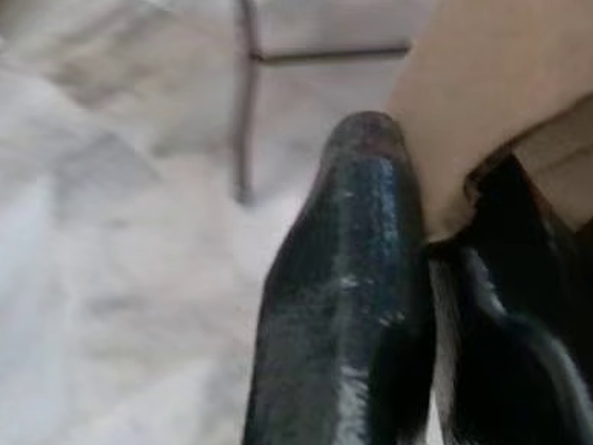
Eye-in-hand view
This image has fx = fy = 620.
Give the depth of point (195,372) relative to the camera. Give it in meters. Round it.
0.95 m
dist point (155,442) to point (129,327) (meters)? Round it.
0.19 m
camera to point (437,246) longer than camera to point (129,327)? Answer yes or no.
no
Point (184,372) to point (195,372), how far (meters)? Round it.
0.02 m
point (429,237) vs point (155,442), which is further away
point (155,442)
